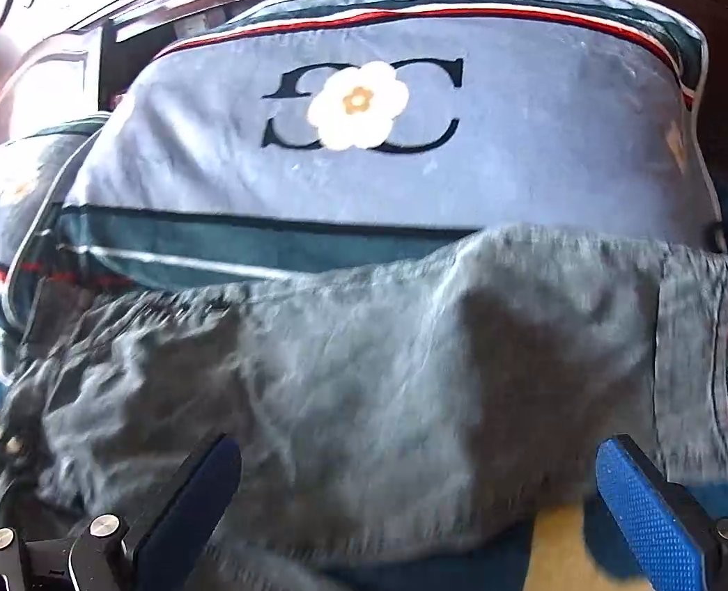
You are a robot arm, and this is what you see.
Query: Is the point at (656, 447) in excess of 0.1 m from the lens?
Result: Yes.
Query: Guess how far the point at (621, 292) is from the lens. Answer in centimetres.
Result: ~21.5 cm.
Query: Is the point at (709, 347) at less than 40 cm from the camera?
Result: Yes.
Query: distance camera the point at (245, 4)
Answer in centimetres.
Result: ~48.1 cm.
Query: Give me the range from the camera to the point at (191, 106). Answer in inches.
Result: ~14.6 in.
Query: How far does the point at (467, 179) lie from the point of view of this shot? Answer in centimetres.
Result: ~27.9 cm.
